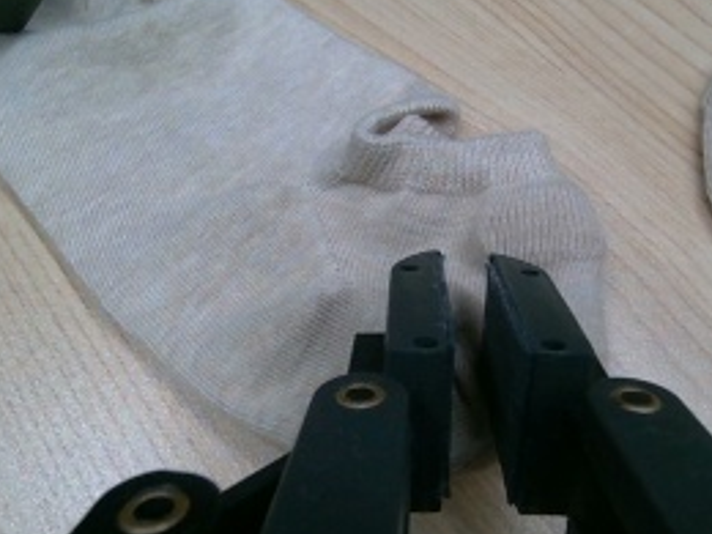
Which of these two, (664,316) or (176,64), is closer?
(664,316)

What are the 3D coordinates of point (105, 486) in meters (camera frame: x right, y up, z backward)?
(-0.042, -0.037, -0.104)

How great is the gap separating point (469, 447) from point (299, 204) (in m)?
0.06

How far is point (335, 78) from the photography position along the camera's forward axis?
14.7cm

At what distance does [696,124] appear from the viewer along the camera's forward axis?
13.7cm

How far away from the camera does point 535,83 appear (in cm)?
14.6

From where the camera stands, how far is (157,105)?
14.6cm

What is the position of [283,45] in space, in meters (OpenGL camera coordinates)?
(-0.018, 0.057, -0.156)

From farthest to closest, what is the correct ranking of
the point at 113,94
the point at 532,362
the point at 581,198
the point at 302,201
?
the point at 113,94, the point at 302,201, the point at 581,198, the point at 532,362

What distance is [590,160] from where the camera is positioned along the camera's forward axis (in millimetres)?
133

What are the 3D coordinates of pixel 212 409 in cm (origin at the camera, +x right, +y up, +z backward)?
(-2.5, -2.5, -10.8)

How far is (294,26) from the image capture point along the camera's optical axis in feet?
0.52

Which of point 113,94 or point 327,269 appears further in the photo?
point 113,94

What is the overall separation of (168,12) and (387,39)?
0.06 meters

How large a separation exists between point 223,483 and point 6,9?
12.4 cm

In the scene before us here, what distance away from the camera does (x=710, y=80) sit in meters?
0.14

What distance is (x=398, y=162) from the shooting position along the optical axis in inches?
4.54

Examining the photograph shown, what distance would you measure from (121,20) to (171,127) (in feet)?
0.13

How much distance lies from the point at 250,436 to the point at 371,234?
42 mm

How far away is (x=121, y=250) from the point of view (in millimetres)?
123

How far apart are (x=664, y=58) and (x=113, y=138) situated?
0.449ft

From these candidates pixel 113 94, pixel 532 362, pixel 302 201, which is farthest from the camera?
pixel 113 94

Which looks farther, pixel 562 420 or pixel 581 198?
pixel 581 198
